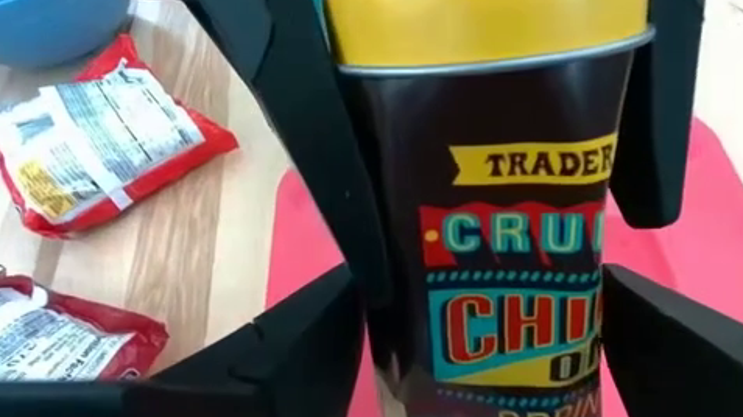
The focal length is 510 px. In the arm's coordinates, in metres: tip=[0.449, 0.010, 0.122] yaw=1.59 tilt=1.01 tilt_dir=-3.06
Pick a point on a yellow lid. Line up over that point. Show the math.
Yellow lid: pixel (489, 11)
Spot straight below the gripper: (485, 284)
Offset right in the image ≈ 0.002 m
Offset up in the image ≈ 0.001 m
Image right, in the arm's axes = (cos(yaw), sin(yaw)) = (cos(1.59), sin(1.59)) = (-0.019, 1.000)
Image up, in the arm's axes = (-sin(yaw), cos(yaw)) = (-1.000, -0.019)
Move = offset right × image right + offset up × image up = 0.002 × (-0.019, 1.000) + 0.001 × (-1.000, -0.019) = (-0.001, 0.002) m
New position = tip + move = (0.449, 0.010) + (-0.001, 0.002) = (0.448, 0.012) m
Length of the move = √((-0.001)² + 0.002²) = 0.002 m
Lined up before moving (within 0.02 m)? 0.002 < 0.02, so yes
